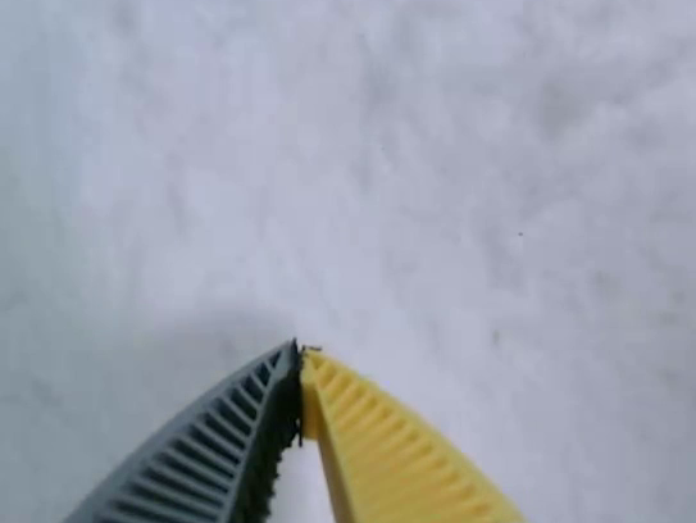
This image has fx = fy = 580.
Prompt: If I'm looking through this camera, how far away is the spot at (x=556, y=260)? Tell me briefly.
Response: Roughly 14 cm from the viewpoint.

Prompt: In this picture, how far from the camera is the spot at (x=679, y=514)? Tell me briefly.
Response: Roughly 13 cm from the viewpoint.

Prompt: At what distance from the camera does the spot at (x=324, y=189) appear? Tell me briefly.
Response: About 14 cm.

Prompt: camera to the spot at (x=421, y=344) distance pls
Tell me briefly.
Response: Approximately 14 cm.

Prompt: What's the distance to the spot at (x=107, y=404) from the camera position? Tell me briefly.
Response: 14 cm.

